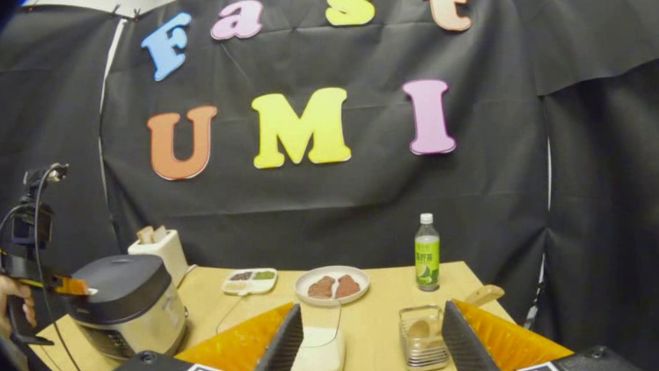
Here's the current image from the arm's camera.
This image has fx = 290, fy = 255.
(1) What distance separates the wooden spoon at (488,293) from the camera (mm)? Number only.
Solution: 298
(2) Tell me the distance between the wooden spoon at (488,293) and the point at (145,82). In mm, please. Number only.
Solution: 1303
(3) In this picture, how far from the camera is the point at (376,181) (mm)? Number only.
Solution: 965
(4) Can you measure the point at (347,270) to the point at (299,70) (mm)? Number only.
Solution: 811
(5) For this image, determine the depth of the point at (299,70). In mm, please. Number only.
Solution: 985
